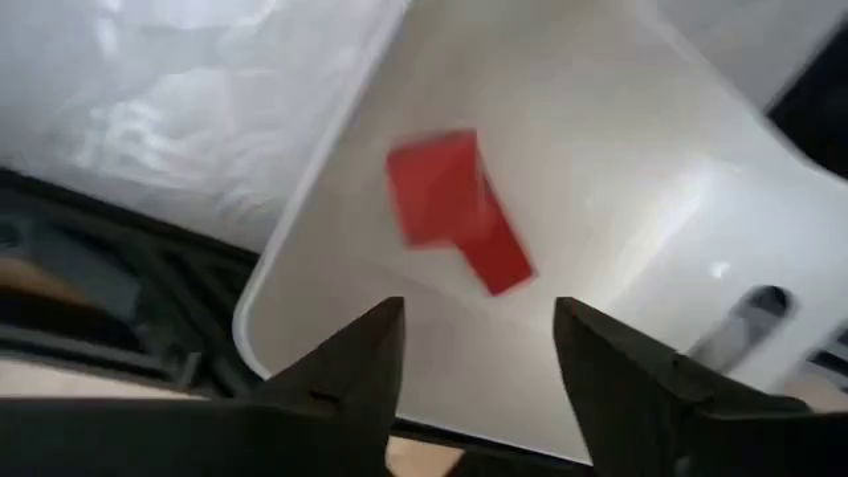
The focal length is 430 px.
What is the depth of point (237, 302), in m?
0.16
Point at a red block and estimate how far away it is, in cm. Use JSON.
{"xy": [455, 210], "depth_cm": 18.0}
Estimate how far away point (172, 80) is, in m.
0.15
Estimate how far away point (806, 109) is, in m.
0.20
